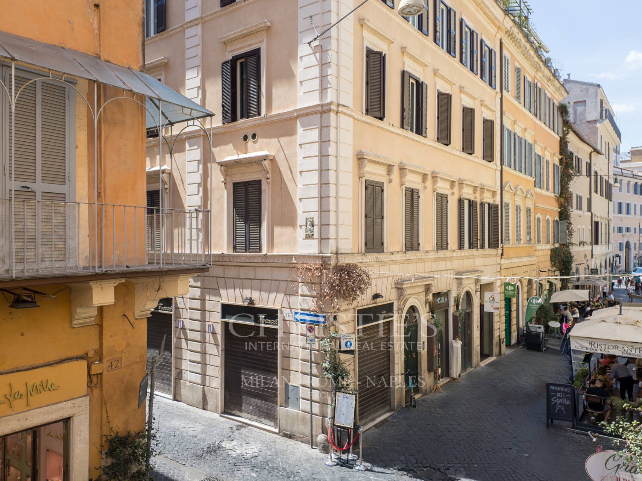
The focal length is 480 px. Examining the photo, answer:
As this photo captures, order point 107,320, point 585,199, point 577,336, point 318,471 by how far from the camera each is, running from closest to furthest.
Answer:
point 107,320
point 318,471
point 577,336
point 585,199

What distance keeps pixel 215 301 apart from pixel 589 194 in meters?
34.4

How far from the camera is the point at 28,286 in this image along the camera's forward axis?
5.99 m

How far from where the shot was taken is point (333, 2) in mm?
11200

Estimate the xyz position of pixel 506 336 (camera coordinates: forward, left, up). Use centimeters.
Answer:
(2261, -881, -456)

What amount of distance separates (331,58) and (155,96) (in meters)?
5.69

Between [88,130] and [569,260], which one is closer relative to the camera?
[88,130]

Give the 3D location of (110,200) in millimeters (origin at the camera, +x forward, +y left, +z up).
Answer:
(7115, 3057, 587)

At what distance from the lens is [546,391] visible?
1330 cm

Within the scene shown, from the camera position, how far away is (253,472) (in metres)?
10.1

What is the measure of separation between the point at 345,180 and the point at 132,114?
542 cm

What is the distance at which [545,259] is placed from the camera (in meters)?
28.5

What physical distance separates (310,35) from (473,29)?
31.6 ft

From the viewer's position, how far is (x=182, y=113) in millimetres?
8097

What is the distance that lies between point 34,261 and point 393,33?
1088 centimetres

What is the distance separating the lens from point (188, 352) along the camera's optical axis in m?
14.4

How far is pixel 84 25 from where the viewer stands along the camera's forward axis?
687cm

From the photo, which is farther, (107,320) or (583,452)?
(583,452)

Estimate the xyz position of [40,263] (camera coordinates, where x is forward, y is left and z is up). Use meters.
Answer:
(5.89, 3.36, -0.28)

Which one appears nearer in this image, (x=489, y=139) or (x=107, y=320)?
(x=107, y=320)

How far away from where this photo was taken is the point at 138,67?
7611mm

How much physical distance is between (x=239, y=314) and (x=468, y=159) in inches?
405

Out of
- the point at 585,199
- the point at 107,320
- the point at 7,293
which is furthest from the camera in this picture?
the point at 585,199
